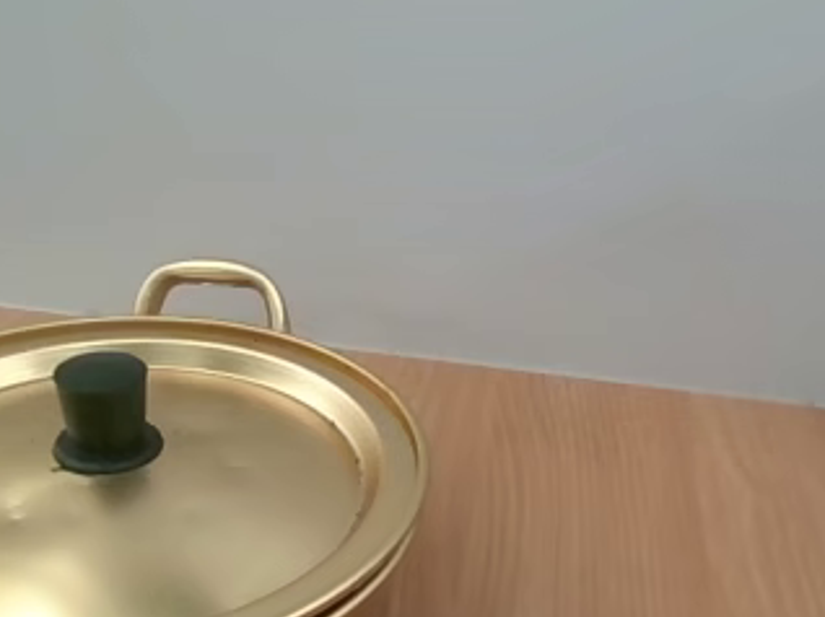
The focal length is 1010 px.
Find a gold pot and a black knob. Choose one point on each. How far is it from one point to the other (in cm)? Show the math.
Gold pot: at (84, 594), depth ~ 22.3 cm
Black knob: at (105, 436), depth ~ 25.4 cm
Difference in the image plane ~ 3.6 cm
Depth difference = 25.4 - 22.3 = 3.1 cm
Straight-line distance = sqrt(difference in the image plane**2 + depth difference**2) = sqrt(3.6**2 + 3.1**2) = 4.8 cm
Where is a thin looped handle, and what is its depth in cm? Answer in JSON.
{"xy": [208, 270], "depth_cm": 36.4}
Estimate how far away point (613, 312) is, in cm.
48.3
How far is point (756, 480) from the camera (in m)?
0.436
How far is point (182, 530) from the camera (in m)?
0.243
